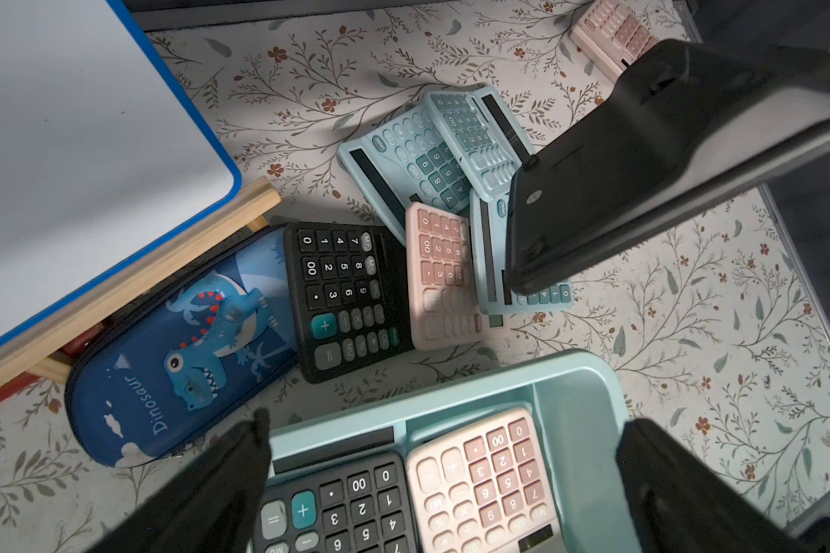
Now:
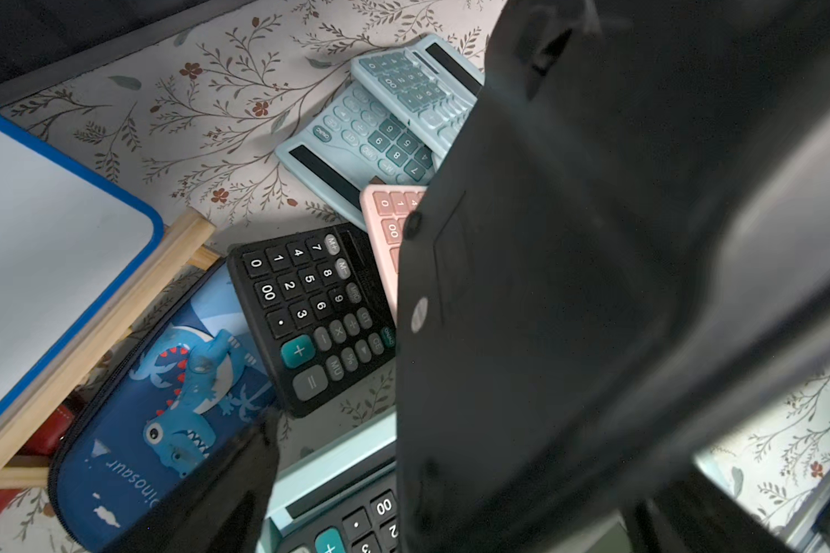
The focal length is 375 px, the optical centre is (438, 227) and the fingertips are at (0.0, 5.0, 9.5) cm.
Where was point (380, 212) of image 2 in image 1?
[420, 227]
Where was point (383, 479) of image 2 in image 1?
[362, 461]
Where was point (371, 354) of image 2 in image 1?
[378, 347]
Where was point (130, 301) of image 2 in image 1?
[197, 241]
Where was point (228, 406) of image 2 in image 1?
[243, 357]
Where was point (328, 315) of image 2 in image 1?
[352, 302]
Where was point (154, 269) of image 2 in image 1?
[225, 219]
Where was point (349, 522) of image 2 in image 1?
[325, 489]
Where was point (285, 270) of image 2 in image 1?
[327, 253]
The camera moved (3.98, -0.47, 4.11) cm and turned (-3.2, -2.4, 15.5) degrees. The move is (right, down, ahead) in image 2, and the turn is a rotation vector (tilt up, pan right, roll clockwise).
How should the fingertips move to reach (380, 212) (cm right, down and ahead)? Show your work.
Same point in image 1: (420, 227)
Lens distortion: small
With the camera's turn undone = (420, 227) rotated by (3.2, 2.4, -15.5) degrees = (433, 209)
Shift in x = 433 - 380 = 53 px
Pixels from centre = 433 - 438 = -5 px
Depth = (focal length * move right - pixels from centre * move ahead) / shift = (375 * 3.98 - (-5) * 4.11) / 53 = (1492.5 - (-20.55)) / 53 = 1513.05 / 53 = 28.5 cm
Right of the camera = (x - centre x) * depth / focal length = (380 - 438) * 28.5 / 375 = -4.4 cm
Down from the camera = (y - centre y) * depth / focal length = (212 - 227) * 28.5 / 375 = -1.1 cm
From the fingertips = (right, down, depth) - fingertips = (-4.4, -1.1, 28.5) - (0.0, 5.0, 9.5) = (-4.4, -6.1, 19.0) cm
If I closed now, would that point be between the fingertips? no
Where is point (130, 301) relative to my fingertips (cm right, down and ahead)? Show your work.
Same point in image 1: (197, 241)
Lens distortion: small
With the camera's turn undone = (197, 241) rotated by (3.2, 2.4, -15.5) degrees = (229, 280)
Shift in x = 229 - 130 = 99 px
Pixels from centre = 229 - 438 = -209 px
Depth = (focal length * move right - pixels from centre * move ahead) / shift = (375 * 3.98 - (-209) * 4.11) / 99 = (1492.5 - (-858.99)) / 99 = 2351.49 / 99 = 23.8 cm
Right of the camera: about -19.6 cm
Down from the camera: about 4.4 cm
From the fingertips = (right, down, depth) - fingertips = (-19.6, 4.4, 23.8) - (0.0, 5.0, 9.5) = (-19.6, -0.6, 14.3) cm
If I closed now, would that point be between the fingertips? no
